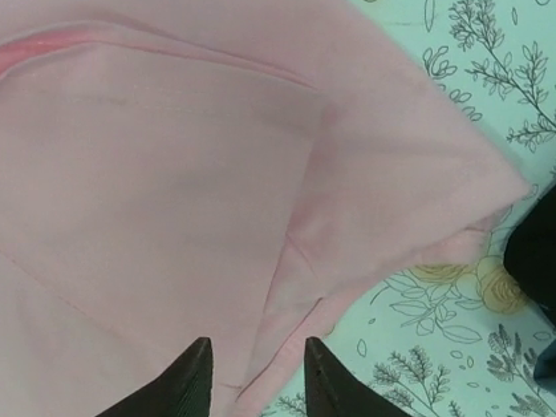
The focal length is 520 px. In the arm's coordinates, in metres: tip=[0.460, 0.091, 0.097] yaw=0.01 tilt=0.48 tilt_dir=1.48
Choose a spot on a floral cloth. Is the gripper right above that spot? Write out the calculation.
Floral cloth: pixel (543, 45)
Spot straight below the gripper: (249, 254)
Gap right in the image ≈ 0.112 m
Gap up in the image ≈ 0.083 m
Image right, in the arm's axes = (cos(yaw), sin(yaw)) = (cos(0.01), sin(0.01)) = (1.000, 0.010)
Image up, in the arm's axes = (-sin(yaw), cos(yaw)) = (-0.010, 1.000)
Move = gap right · image right + gap up · image up = 0.112 · (1.000, 0.010) + 0.083 · (-0.010, 1.000) = (0.111, 0.084) m
Target = tip + move = (0.460, 0.091) + (0.111, 0.084) = (0.571, 0.175) m
Distance to move = √(0.111² + 0.084²) = 0.139 m
Lined up (within 0.02 m)? 0.139 ≥ 0.02, so no
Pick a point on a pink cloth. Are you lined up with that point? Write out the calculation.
Pink cloth: pixel (142, 154)
Spot straight below the gripper: (249, 254)
Gap right in the image ≈ -0.042 m
Gap up in the image ≈ 0.041 m
Image right, in the arm's axes = (cos(yaw), sin(yaw)) = (cos(0.01), sin(0.01)) = (1.000, 0.010)
Image up, in the arm's axes = (-sin(yaw), cos(yaw)) = (-0.010, 1.000)
Move = gap right · image right + gap up · image up = -0.042 · (1.000, 0.010) + 0.041 · (-0.010, 1.000) = (-0.042, 0.041) m
Target = tip + move = (0.460, 0.091) + (-0.042, 0.041) = (0.418, 0.132) m
Distance to move = √((-0.042)² + 0.041²) = 0.059 m
Lined up (within 0.02 m)? 0.059 ≥ 0.02, so no
